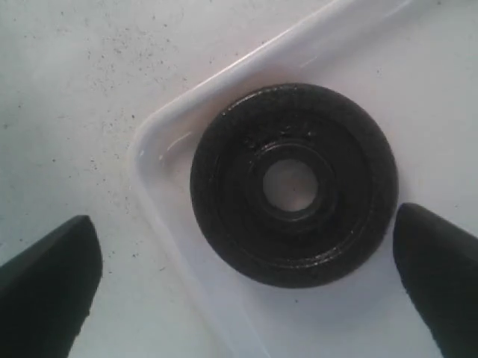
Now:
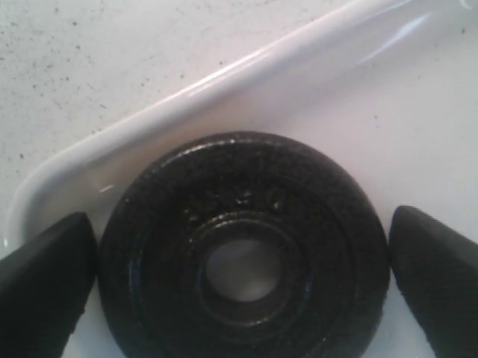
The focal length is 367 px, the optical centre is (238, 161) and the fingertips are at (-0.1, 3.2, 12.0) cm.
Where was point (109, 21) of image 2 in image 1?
[187, 22]
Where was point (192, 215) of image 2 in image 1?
[250, 144]
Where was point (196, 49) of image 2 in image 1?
[245, 34]
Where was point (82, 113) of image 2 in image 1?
[171, 84]
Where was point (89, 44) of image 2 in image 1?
[176, 37]
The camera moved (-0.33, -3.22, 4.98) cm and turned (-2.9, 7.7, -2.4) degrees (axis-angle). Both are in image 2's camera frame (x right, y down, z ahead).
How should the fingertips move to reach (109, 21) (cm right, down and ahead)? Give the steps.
Same point in image 1: (187, 22)
Lens distortion: small
Corrected for the turn = (187, 22) rotated by (2.9, -7.7, 2.4) degrees = (140, -7)
Disparity in x = 140 - 109 = 31 px
Pixels from centre = 140 - 238 = -98 px
Depth = (focal length * move right - pixels from centre * move ahead) / disparity = (367 * (-0.33) - (-98) * 4.98) / 31 = (-121.11 - (-488.04)) / 31 = 366.93 / 31 = 11.8 cm
Right of the camera = (x - centre x) * depth / focal length = (109 - 238) * 11.8 / 367 = -4.1 cm
Down from the camera = (y - centre y) * depth / focal length = (21 - 161) * 11.8 / 367 = -4.5 cm
Offset = (right, down, depth) - fingertips = (-4.1, -4.5, 11.8) - (-0.1, 3.2, 12.0) = (-4.0, -7.7, -0.2) cm
Between the fingers? no
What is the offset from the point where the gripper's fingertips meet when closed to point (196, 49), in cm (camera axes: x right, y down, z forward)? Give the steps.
Same point in image 1: (245, 34)
Lens distortion: small
Corrected for the turn = (245, 34) rotated by (2.9, -7.7, 2.4) degrees = (201, 11)
Disparity in y = 11 - 49 = -38 px
Pixels from centre = 11 - 161 = -150 px
Depth = (focal length * move down - pixels from centre * move ahead) / disparity = (367 * (-3.22) - (-150) * 4.98) / (-38) = (-1181.74 - (-747)) / (-38) = -434.74 / (-38) = 11.4 cm
Right of the camera = (x - centre x) * depth / focal length = (196 - 238) * 11.4 / 367 = -1.3 cm
Down from the camera = (y - centre y) * depth / focal length = (49 - 161) * 11.4 / 367 = -3.5 cm
Offset = (right, down, depth) - fingertips = (-1.3, -3.5, 11.4) - (-0.1, 3.2, 12.0) = (-1.2, -6.7, -0.6) cm
Between the fingers? no
